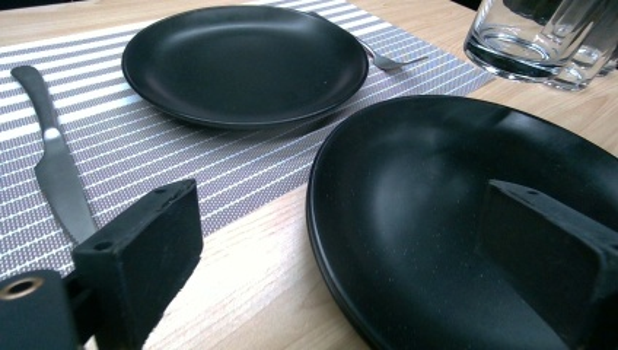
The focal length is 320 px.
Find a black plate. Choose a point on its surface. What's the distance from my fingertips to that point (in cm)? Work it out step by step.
Where the fingertips would meet: at (336, 196), depth ≈ 11.4 cm
Black plate: at (245, 67), depth ≈ 29.7 cm
Ahead = object depth - fingertip depth = 29.7 - 11.4 = 18.3 cm
Right of the fingertips ≈ -7.0 cm
Down from the fingertips ≈ -10.9 cm
Total distance = √(ahead² + right² + down²) = √(18.3² + (-7.0)² + (-10.9)²) = 22.4 cm
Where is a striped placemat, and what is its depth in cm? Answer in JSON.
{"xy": [137, 150], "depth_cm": 22.5}
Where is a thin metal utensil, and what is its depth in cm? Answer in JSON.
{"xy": [382, 61], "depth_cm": 34.2}
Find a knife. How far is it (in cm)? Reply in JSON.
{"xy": [57, 172], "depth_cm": 20.0}
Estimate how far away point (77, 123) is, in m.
0.239
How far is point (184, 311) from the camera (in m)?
0.157
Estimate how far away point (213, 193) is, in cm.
20.6
